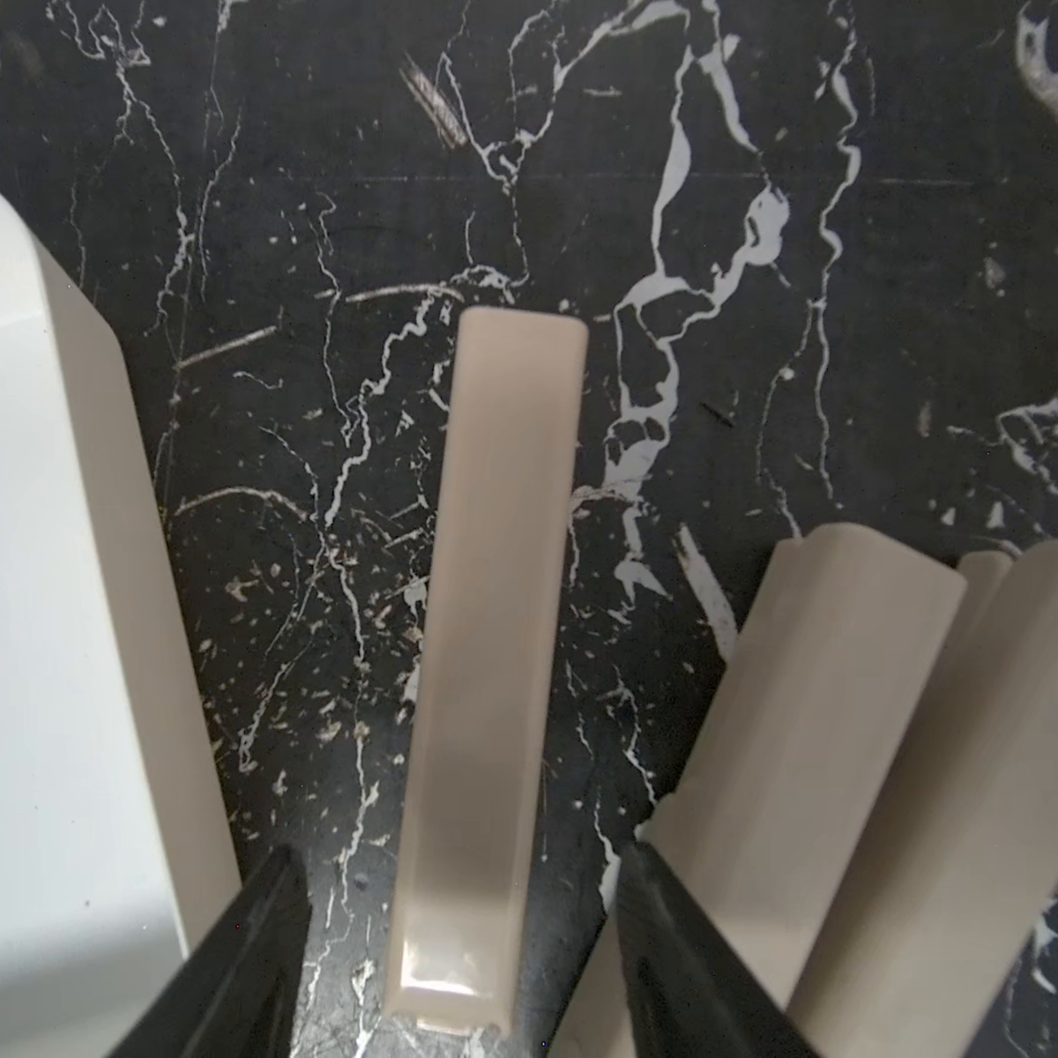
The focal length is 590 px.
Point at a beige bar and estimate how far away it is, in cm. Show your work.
Position in the image: (503, 504)
Endpoints: (422, 663), (550, 677)
Size in the image = sqrt((550 - 422)^2 + (677 - 663)^2) = 129 px
Actual size: about 2.6 cm
Depth = focal length * actual size / size in the image = 590 * 2.6 / 129 = 11.9 cm
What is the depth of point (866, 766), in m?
0.115
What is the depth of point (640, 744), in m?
0.150
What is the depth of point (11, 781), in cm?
15.0
